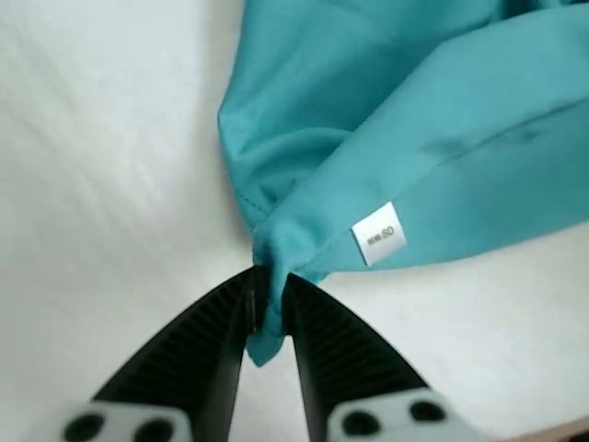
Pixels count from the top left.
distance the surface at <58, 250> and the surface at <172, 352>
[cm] 10.1
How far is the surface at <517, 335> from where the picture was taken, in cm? 16.9
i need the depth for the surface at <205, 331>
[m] 0.100
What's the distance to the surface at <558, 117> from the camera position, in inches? 5.5
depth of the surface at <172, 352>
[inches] 3.6
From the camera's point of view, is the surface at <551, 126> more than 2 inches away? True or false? True
